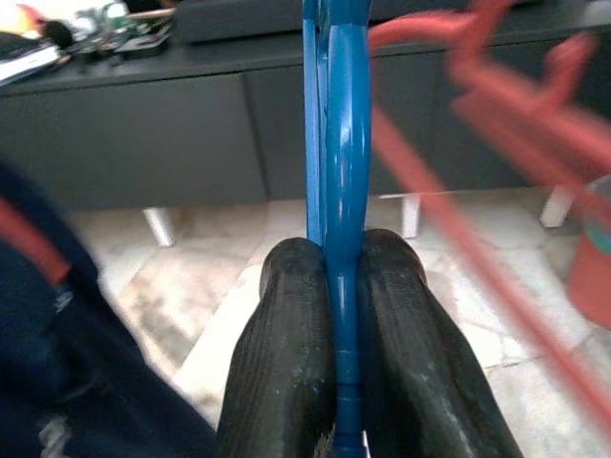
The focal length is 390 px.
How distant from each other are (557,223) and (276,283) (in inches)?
47.58

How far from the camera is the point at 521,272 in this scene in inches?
38.63

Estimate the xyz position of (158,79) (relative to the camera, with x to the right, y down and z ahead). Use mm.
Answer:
(-319, -307, 803)

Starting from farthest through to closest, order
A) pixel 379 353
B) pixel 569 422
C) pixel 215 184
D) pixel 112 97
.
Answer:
pixel 215 184
pixel 112 97
pixel 569 422
pixel 379 353

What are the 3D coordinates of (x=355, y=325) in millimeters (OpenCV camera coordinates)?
(9, 19, 77)

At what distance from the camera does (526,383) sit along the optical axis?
2.583ft

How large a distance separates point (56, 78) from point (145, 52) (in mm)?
195

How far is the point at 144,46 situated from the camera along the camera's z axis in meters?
0.865

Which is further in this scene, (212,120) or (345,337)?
(212,120)

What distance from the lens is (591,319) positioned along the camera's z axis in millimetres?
860

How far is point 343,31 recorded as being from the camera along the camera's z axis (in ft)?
0.262

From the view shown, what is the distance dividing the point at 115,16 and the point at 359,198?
1.202m

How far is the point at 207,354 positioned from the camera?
92.0 centimetres

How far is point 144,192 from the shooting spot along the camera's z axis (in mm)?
956

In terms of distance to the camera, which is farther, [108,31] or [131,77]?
[108,31]

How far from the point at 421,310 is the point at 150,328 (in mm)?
1058

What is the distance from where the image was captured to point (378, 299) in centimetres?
6.9

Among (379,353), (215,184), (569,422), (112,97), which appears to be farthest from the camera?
(215,184)

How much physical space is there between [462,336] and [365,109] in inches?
1.78

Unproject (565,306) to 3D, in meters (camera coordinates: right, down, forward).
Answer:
(0.585, 0.183, 0.899)

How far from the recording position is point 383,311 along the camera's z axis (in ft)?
0.217

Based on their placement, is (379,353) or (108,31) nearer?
(379,353)

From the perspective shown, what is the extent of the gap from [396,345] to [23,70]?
1.081m
